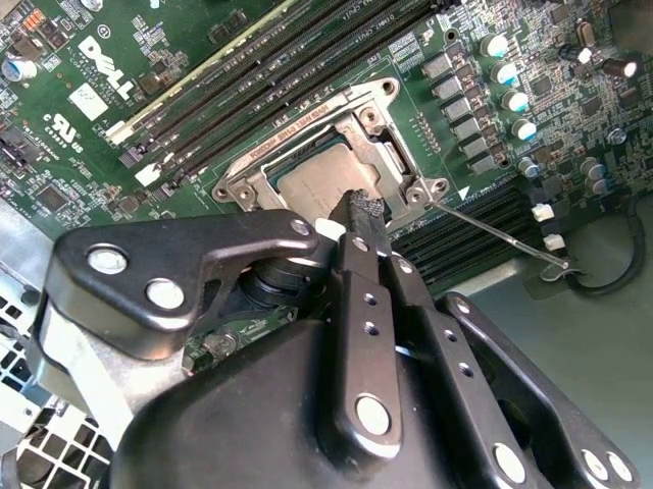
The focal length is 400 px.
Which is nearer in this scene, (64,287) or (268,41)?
(64,287)

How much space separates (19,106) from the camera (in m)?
0.178

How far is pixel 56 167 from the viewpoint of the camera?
194mm

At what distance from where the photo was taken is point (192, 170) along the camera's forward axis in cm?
19.1

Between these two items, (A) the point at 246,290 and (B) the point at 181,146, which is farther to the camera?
(B) the point at 181,146

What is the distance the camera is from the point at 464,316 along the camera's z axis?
0.359 feet

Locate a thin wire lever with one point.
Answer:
(495,232)

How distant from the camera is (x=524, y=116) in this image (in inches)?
7.24

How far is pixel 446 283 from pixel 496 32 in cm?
13.1

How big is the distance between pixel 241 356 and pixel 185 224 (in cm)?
3.3

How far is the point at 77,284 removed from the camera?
6.5 centimetres

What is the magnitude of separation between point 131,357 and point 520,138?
0.587 ft

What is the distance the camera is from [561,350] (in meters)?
0.179

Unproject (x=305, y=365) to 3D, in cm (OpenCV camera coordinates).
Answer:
(-0.4, 2.3, 7.6)

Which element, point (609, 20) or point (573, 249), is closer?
point (609, 20)

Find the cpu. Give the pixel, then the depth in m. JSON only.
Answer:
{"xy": [311, 187], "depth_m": 0.192}

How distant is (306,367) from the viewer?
0.248 feet

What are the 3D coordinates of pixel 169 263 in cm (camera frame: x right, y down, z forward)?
(-3.0, 0.4, 7.8)
